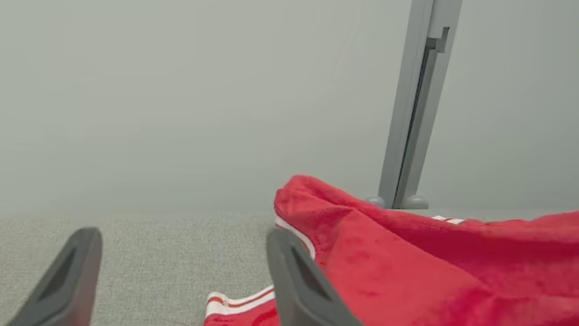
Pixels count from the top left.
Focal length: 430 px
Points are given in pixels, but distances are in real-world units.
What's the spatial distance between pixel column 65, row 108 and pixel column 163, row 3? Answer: 8.6 in
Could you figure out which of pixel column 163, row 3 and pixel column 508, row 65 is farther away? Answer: pixel column 508, row 65
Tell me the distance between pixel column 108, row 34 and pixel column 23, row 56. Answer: 5.3 in
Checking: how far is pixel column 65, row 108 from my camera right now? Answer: 24.6 in
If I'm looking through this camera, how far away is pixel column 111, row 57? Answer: 24.0 in
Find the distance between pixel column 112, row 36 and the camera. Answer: 23.6 in
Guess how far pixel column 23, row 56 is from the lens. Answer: 23.2 in
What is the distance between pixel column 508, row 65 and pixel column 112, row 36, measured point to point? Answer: 22.4 in
